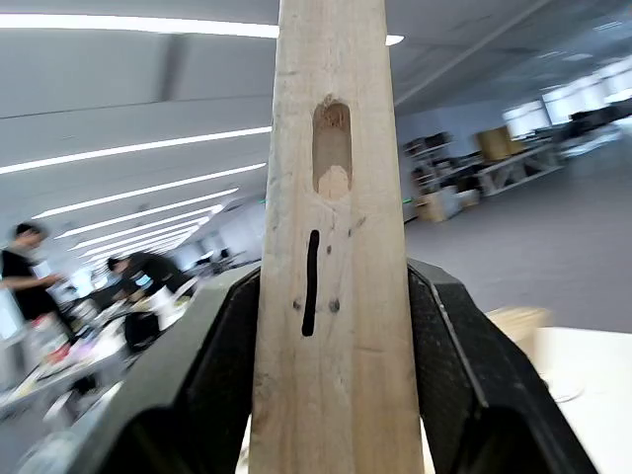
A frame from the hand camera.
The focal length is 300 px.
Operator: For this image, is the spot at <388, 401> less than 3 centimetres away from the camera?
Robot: No
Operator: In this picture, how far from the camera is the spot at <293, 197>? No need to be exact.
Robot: 9 centimetres from the camera.
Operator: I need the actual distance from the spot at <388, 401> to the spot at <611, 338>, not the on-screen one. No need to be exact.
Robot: I get 49 centimetres.
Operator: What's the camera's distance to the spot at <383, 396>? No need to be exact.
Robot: About 7 centimetres.
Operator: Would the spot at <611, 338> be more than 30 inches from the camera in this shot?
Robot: No
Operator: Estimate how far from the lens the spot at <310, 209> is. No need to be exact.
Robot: The camera is 8 centimetres from the spot at <310, 209>.
